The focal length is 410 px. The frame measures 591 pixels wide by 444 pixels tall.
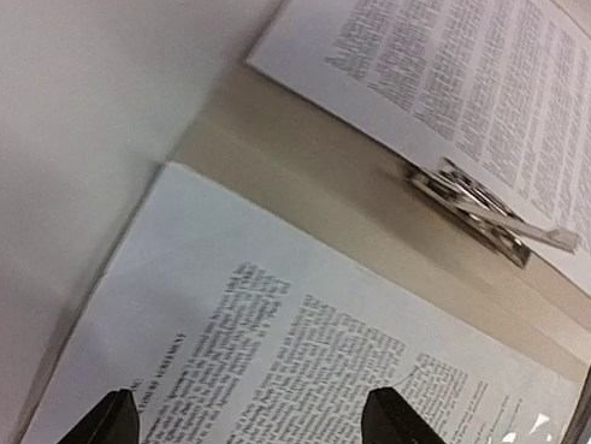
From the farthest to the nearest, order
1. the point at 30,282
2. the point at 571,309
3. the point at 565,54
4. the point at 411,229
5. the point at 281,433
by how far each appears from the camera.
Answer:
the point at 565,54 > the point at 571,309 > the point at 411,229 > the point at 281,433 > the point at 30,282

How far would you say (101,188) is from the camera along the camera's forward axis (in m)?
0.169

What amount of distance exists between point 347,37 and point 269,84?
5.5cm

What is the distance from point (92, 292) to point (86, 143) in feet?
0.225

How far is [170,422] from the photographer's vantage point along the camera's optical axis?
165 millimetres

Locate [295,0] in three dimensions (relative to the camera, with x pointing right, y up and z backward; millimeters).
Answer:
(2, 121, -203)

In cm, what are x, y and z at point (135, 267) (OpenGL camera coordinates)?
(-6.9, -2.0, -16.9)

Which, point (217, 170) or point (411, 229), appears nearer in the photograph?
point (217, 170)

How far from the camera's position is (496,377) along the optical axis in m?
0.210

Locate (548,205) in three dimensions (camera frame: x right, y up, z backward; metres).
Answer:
(0.164, 0.009, -0.232)

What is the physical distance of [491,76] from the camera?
9.09 inches

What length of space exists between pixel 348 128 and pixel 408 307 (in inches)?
3.72

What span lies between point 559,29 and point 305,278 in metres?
0.286

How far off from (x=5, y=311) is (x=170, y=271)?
0.082 meters

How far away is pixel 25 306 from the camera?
15.4cm

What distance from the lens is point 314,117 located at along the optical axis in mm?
197

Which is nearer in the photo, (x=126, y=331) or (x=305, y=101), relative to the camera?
(x=126, y=331)

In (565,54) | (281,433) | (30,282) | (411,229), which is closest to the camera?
(30,282)

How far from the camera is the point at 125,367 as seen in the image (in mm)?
163

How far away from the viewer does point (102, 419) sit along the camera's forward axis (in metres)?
0.075

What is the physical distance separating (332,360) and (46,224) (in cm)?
14.7

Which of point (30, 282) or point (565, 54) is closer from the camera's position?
point (30, 282)

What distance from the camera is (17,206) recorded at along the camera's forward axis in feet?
0.518
